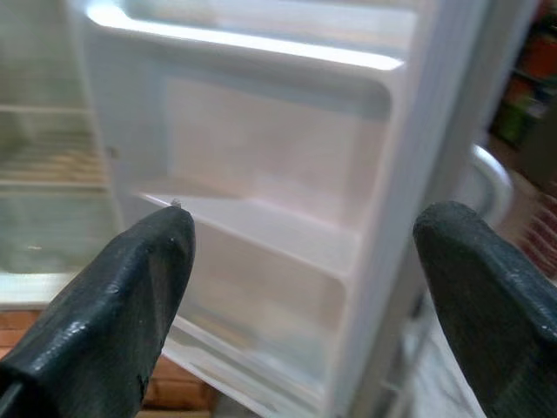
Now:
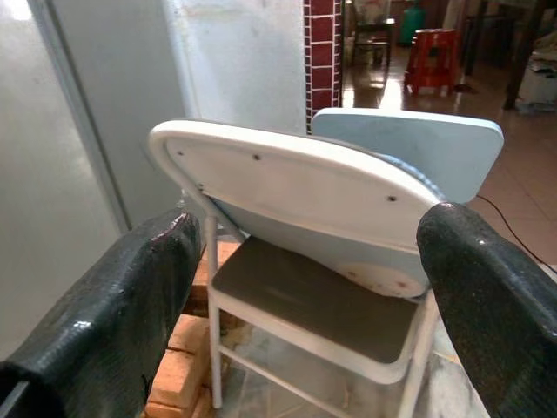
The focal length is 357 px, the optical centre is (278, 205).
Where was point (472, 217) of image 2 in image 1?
on the gripper
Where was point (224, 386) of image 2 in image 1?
hidden
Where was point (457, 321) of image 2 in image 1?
on the gripper
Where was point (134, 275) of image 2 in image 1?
on the gripper
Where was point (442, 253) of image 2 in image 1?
on the gripper
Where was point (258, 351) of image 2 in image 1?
hidden
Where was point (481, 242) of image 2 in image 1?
on the gripper
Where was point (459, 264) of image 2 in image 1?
on the gripper
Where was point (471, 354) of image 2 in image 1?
on the gripper
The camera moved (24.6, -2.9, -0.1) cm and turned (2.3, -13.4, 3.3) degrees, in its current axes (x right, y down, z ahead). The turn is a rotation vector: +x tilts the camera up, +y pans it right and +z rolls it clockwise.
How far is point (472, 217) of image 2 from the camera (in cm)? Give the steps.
In image 1: it moves with the camera, so can't triangulate
Depth: about 8.9 cm
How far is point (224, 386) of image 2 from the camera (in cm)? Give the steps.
In image 1: hidden, so can't triangulate
Depth: about 94.0 cm
